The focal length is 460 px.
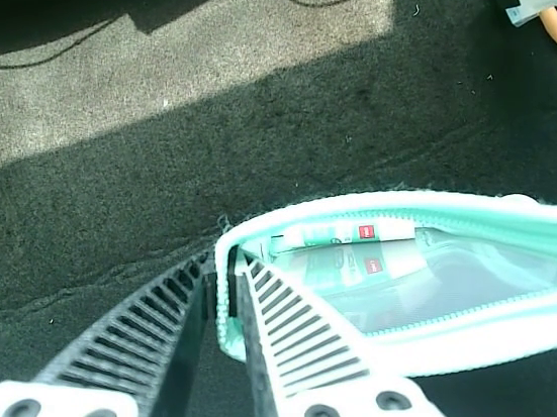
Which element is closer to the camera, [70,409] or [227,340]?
[70,409]

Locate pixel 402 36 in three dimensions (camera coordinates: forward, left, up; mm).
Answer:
(265, -71, 99)

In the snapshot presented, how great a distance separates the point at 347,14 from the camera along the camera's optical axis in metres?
0.264

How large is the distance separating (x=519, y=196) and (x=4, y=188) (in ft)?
1.006

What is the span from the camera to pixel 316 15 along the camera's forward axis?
0.264m

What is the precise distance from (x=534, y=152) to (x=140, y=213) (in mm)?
236

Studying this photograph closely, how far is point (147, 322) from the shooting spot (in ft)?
0.336

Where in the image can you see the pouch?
(467, 287)

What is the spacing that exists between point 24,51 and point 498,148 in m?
0.287

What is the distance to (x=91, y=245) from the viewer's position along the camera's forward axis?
27.7cm

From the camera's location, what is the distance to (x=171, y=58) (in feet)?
0.875

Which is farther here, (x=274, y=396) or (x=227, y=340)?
(x=227, y=340)

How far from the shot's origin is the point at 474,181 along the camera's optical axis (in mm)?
278

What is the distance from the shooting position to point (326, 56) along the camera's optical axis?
10.51 inches

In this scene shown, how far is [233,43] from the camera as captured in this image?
266mm

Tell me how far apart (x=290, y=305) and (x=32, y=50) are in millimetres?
246

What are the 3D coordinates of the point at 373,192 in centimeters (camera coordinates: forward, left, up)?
(27.8, -5.7, 1.0)
